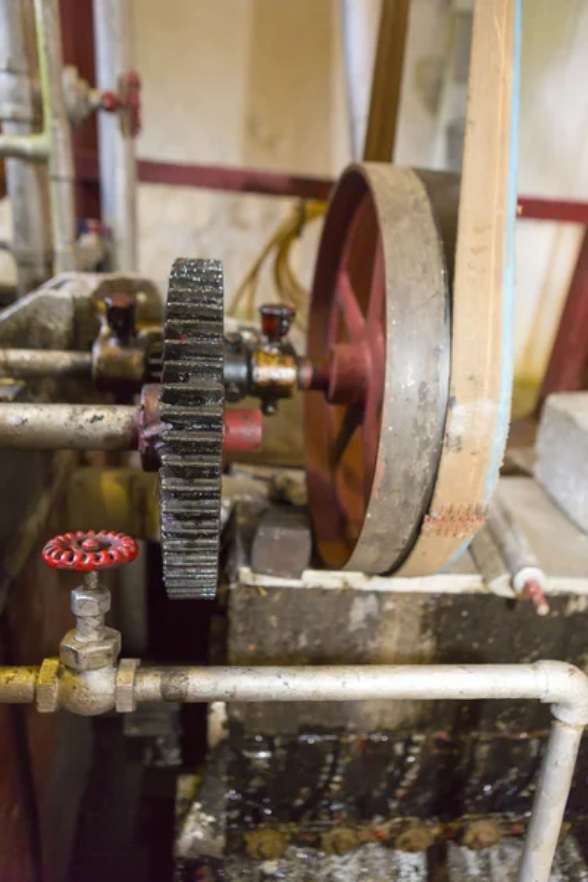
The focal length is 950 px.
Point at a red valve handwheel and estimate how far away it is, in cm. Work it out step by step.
Pixel: (88, 550)
Edges: (43, 553), (137, 547)
Apparent size = √((137 - 43)² + (553 - 547)²) = 94 px
Real size ≈ 6.9 cm
Depth = focal length · real size / apparent size = 950 · 6.9 / 94 = 69.7 cm
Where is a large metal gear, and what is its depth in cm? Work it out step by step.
Pixel: (193, 429)
Edges: (190, 597), (196, 262)
Apparent size = √((196 - 190)² + (597 - 262)²) = 335 px
Real size ≈ 24.8 cm
Depth = focal length · real size / apparent size = 950 · 24.8 / 335 = 70.3 cm
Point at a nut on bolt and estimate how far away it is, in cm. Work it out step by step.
Pixel: (90, 650)
Edges: (59, 654), (119, 646)
Apparent size = √((119 - 59)² + (654 - 646)²) = 61 px
Real size ≈ 4.7 cm
Depth = focal length · real size / apparent size = 950 · 4.7 / 61 = 73.2 cm
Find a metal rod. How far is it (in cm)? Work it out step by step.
Pixel: (518, 556)
Edges: (494, 496), (546, 615)
Apparent size = √((546 - 494)² + (615 - 496)²) = 130 px
Real size ≈ 13.5 cm
Depth = focal length · real size / apparent size = 950 · 13.5 / 130 = 98.7 cm
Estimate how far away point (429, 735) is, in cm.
105.2
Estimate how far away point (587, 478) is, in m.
1.111
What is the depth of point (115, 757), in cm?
136.7
